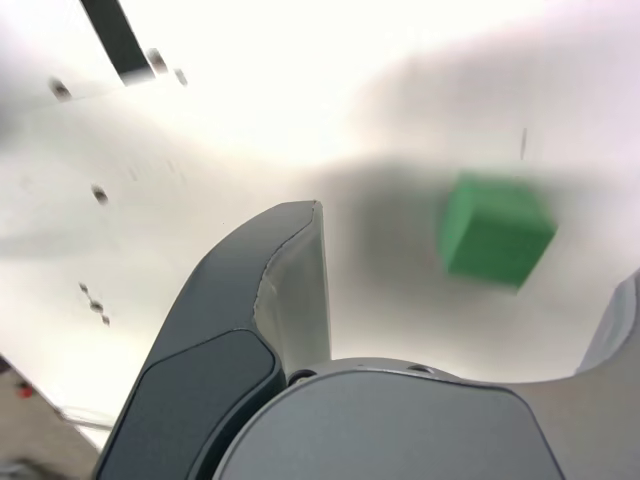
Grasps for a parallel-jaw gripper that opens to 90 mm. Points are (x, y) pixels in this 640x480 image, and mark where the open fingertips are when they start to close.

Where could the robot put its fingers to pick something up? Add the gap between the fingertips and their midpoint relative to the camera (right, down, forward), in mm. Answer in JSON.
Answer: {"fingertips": [[434, 188], [557, 218]], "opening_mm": 67, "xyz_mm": [95, -20, 205]}

